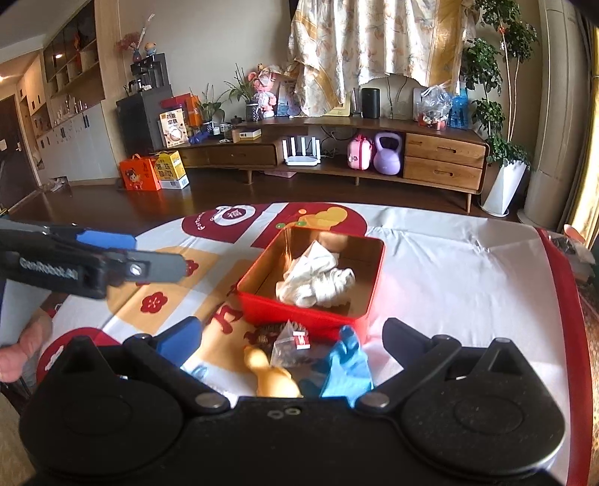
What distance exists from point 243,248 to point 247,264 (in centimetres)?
5.4

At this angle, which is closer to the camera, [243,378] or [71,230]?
[71,230]

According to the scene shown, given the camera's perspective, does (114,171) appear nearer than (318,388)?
No

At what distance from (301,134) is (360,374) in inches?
72.58

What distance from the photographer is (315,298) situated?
15.50 inches

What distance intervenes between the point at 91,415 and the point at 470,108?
6.752 feet

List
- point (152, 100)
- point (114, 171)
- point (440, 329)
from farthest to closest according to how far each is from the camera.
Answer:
point (114, 171), point (152, 100), point (440, 329)

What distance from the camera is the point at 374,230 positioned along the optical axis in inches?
22.75

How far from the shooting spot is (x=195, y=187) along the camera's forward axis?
2.155 m

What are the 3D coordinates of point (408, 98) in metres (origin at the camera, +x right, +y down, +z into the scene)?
(0.783, -1.074, 1.574)

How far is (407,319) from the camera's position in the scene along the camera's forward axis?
1.273 ft

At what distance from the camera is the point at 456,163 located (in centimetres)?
139.7

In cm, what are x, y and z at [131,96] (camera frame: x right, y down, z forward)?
(-143.5, -140.4, 186.6)

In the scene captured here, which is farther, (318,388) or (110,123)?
(110,123)

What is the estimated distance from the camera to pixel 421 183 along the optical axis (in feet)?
5.159

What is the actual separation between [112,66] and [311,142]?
2339 millimetres

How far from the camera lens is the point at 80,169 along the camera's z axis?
280.6cm

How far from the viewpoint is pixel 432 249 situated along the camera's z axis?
511mm

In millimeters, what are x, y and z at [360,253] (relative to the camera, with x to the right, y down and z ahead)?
(116, -3, 479)

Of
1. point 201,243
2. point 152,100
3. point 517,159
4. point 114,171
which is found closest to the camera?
point 201,243

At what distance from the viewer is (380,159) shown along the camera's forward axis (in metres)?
1.616

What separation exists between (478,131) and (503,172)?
356 millimetres

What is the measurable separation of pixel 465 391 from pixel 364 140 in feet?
5.857
